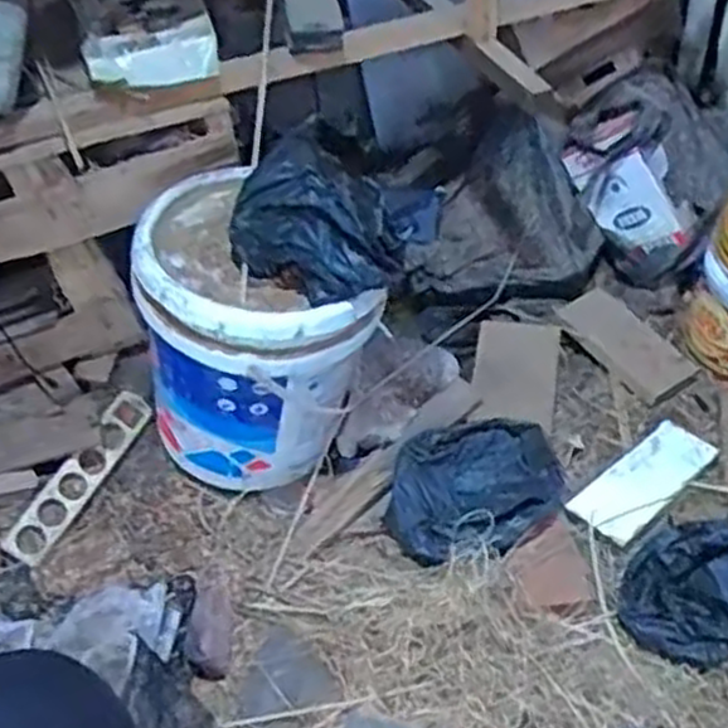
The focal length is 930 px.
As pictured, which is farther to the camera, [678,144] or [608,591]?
[678,144]

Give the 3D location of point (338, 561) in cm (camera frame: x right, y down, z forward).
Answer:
(-3.4, 25.7, 120.9)

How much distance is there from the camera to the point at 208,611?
1132 mm

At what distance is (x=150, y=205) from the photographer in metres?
1.129

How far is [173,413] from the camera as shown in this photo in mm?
1205

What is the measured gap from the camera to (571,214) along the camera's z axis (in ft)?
4.981

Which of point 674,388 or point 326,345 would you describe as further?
point 674,388

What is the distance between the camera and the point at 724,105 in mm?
1774

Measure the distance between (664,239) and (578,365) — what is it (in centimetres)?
27.9

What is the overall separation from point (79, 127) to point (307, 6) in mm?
333

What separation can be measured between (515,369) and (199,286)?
18.98 inches

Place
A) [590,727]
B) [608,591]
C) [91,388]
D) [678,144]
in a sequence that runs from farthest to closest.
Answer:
[678,144] → [91,388] → [608,591] → [590,727]

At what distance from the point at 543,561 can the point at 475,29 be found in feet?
2.355

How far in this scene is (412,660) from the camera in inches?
42.11

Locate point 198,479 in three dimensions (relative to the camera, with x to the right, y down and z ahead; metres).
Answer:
(-0.225, 0.157, 1.263)

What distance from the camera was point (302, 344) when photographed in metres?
1.037

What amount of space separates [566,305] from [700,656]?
620 mm

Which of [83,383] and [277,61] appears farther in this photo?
[83,383]

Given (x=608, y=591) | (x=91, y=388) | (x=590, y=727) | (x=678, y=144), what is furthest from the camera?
(x=678, y=144)

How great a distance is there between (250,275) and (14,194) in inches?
11.64

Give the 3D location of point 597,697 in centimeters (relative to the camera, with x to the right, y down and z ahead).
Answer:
(26.9, 38.3, 105.6)

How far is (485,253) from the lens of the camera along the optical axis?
1.517 metres

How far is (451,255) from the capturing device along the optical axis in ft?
4.939
